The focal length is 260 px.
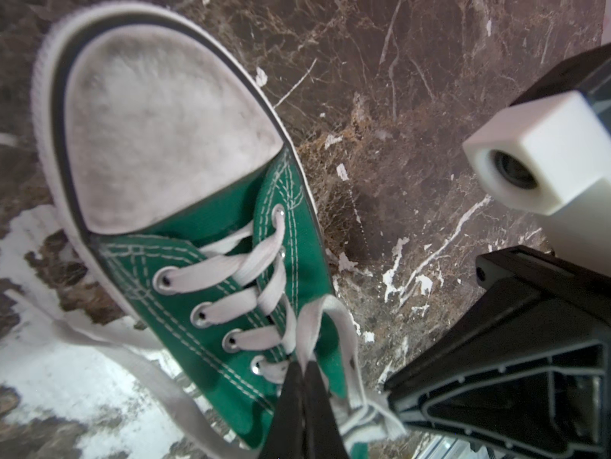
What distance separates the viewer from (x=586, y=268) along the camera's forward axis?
0.391 feet

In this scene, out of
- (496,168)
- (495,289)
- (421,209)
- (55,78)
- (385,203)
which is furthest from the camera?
(421,209)

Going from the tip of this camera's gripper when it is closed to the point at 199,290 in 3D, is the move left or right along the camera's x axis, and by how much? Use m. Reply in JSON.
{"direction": "left", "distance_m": 0.033}

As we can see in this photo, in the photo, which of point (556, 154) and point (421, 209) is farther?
point (421, 209)

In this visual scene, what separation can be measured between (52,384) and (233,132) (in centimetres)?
12.1

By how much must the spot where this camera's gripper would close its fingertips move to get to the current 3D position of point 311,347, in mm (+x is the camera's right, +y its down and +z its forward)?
(5, -8, 5)

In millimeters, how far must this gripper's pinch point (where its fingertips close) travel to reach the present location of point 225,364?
30

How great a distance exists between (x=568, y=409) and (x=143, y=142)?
178 millimetres

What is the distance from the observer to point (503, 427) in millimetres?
112

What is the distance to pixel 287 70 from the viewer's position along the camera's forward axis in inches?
5.28

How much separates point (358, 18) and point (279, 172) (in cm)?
11.5

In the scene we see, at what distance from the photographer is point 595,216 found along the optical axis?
0.308 feet

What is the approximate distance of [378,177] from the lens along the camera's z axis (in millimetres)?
180

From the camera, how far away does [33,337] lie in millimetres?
98

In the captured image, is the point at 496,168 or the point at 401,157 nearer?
the point at 496,168

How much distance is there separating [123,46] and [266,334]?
97 millimetres

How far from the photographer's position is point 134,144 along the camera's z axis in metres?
0.072

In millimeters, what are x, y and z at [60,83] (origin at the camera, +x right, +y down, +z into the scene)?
(-64, -35, 65)

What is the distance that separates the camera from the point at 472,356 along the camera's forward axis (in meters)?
0.106

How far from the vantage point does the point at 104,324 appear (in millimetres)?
109

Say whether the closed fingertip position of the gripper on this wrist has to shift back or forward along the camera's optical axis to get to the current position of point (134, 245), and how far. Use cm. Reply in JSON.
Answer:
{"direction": "back", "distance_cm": 1.8}

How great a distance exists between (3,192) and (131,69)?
2.68 inches

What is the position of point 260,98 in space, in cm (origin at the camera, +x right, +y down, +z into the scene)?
(-1.8, -4.7, 9.9)

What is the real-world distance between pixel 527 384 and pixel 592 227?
6.6 cm

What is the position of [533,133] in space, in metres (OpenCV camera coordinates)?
(0.070, -0.027, 0.080)

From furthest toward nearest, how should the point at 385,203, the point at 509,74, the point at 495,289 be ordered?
the point at 509,74 → the point at 385,203 → the point at 495,289

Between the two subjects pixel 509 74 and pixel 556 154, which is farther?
pixel 509 74
